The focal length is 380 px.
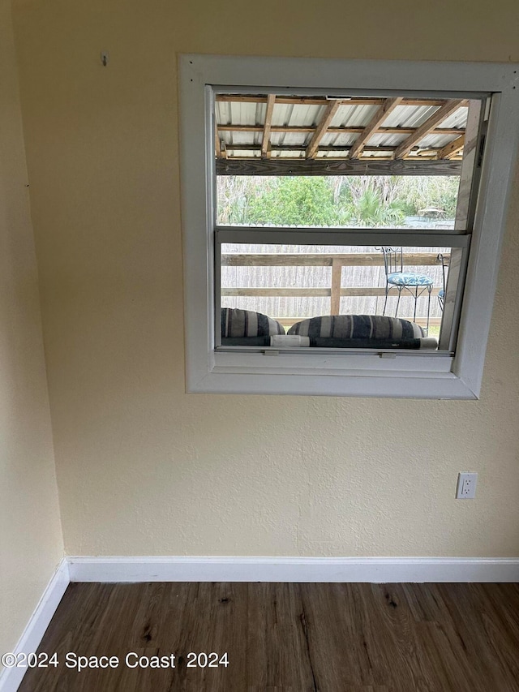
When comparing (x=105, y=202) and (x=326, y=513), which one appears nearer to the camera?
(x=105, y=202)

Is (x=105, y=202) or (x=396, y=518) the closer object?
(x=105, y=202)

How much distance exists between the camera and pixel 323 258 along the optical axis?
1.41 metres

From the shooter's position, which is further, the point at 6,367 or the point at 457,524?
the point at 457,524

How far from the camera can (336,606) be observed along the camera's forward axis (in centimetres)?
151

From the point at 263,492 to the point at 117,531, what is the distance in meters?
0.62

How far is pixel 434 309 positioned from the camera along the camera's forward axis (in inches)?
58.2

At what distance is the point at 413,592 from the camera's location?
158 cm

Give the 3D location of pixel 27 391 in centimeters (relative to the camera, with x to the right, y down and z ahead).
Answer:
(-79, 15, 131)

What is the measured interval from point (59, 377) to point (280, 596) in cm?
122

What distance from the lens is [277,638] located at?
54.4 inches

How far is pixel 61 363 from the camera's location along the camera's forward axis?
1427 mm

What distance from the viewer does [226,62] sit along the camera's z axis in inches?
47.4

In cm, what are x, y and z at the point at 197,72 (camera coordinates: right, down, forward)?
(-20, -86, 121)

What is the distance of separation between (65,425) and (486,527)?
173 cm

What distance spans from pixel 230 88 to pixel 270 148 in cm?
22

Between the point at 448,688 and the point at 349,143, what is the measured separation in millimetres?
1838

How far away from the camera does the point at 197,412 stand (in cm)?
147

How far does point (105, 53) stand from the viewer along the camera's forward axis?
120 cm

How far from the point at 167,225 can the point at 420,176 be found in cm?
92

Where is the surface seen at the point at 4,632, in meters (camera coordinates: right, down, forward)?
(-0.78, 0.88, 1.18)
